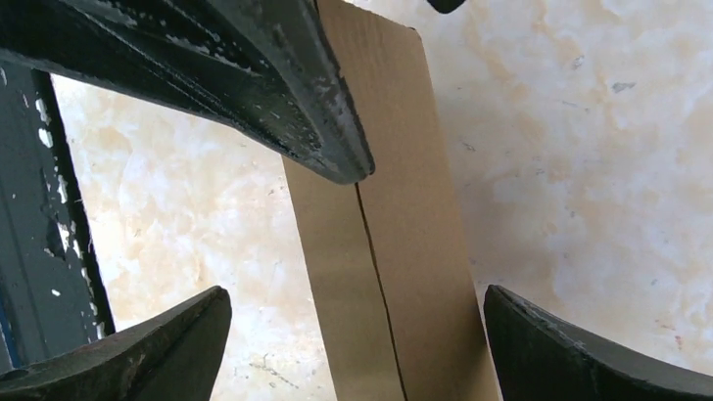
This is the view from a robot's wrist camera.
Quick one: depth of the cardboard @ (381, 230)? Roughly is fine.
Answer: 11 centimetres
